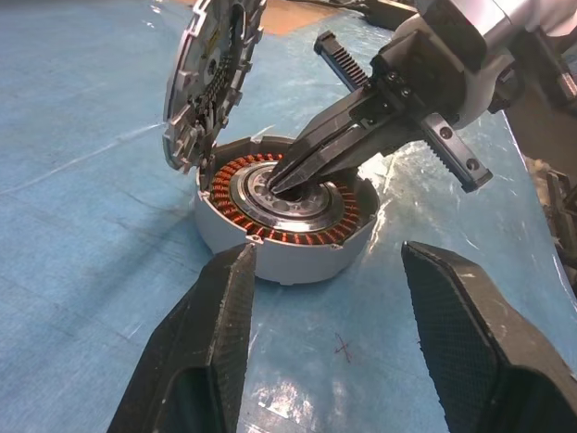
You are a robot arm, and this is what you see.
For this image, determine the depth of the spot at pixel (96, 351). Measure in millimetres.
approximately 130 millimetres

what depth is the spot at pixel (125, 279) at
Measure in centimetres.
approximately 15.7 centimetres

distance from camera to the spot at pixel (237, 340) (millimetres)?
approximately 78 millimetres

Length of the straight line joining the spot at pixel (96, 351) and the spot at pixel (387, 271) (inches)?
approximately 5.5 inches

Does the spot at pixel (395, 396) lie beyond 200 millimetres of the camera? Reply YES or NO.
NO

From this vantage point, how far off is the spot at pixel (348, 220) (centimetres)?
approximately 17.7 centimetres

